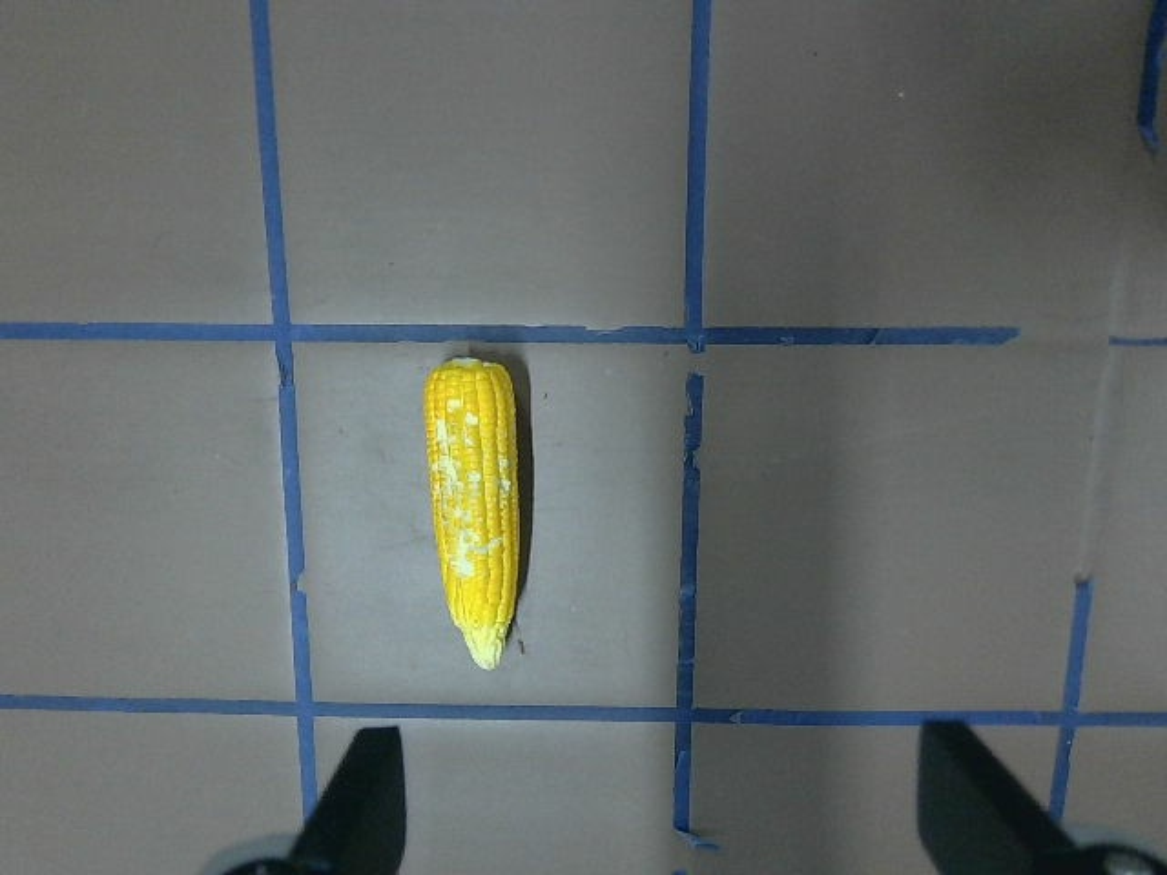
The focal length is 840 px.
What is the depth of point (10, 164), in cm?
47.7
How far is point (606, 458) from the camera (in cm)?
50.5
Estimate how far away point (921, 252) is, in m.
0.476
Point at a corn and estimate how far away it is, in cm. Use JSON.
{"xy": [467, 391], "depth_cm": 45.8}
